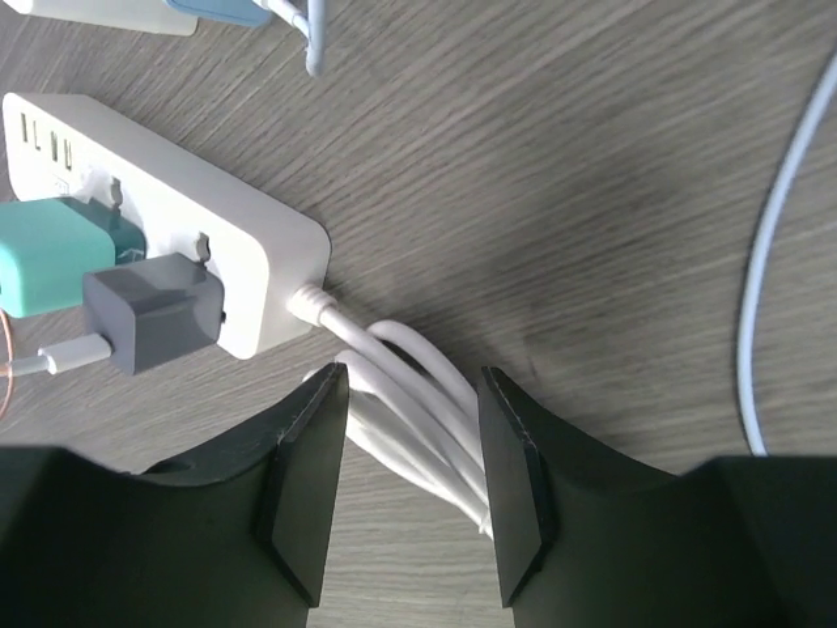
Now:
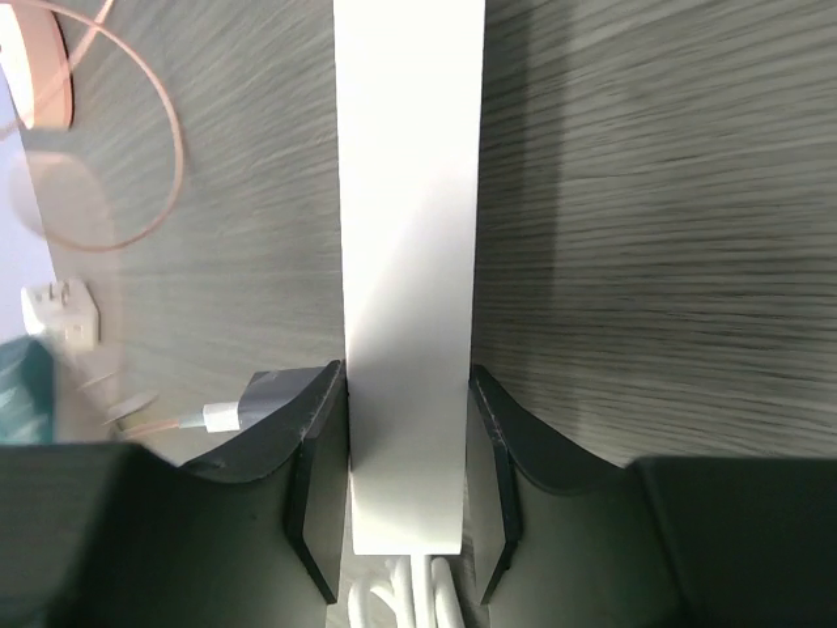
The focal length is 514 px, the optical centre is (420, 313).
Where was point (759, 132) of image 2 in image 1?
[364, 264]
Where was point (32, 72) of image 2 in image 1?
out of view
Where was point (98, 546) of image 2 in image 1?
on the gripper
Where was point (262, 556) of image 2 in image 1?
on the gripper
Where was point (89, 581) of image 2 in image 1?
on the gripper
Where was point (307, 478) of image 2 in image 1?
on the gripper
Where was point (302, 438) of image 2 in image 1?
on the gripper
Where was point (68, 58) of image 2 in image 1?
out of view
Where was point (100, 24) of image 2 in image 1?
out of view
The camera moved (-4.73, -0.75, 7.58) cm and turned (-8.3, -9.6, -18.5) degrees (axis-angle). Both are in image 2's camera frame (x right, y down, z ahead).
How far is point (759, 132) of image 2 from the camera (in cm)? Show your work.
In image 1: (364, 264)
Lens distortion: small
Corrected for the turn = (364, 264) rotated by (8.3, 9.6, 18.5) degrees = (480, 187)
Parallax in x = 480 - 759 = -279 px
Pixels from centre = 480 - 420 = 60 px
Depth = (focal length * move right - pixels from centre * move ahead) / parallax = (514 * (-4.73) - 60 * 7.58) / (-279) = (-2431.22 - 454.8) / (-279) = -2886.02 / (-279) = 10.3 cm
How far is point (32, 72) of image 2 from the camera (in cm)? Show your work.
In image 1: out of view, so can't triangulate
Depth ≈ 40.9 cm
